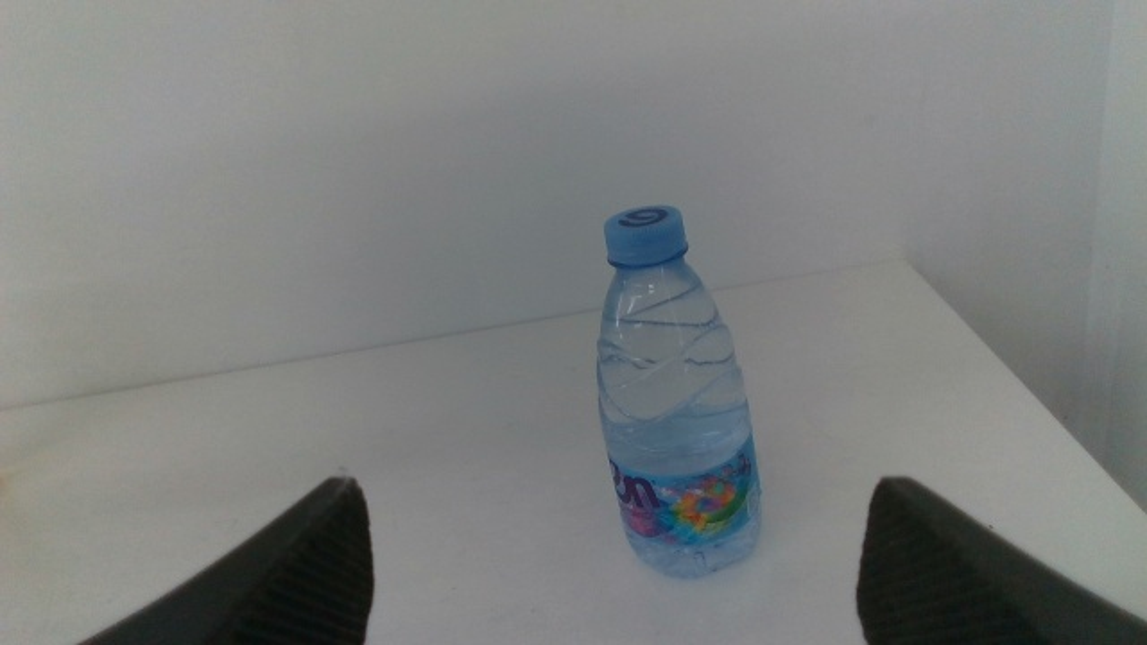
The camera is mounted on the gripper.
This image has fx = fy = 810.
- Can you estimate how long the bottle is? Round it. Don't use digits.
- Seventeen centimetres.
